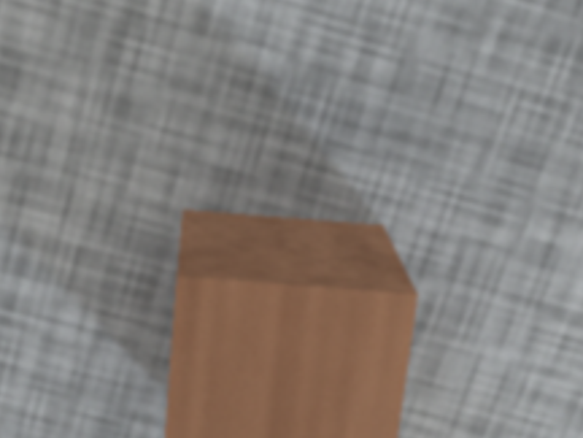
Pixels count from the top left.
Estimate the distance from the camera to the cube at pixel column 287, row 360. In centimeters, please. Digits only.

14.2

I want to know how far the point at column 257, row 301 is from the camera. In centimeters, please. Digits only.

13.9

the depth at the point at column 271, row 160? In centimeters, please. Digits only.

16.4

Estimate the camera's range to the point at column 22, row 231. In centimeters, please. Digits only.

16.5

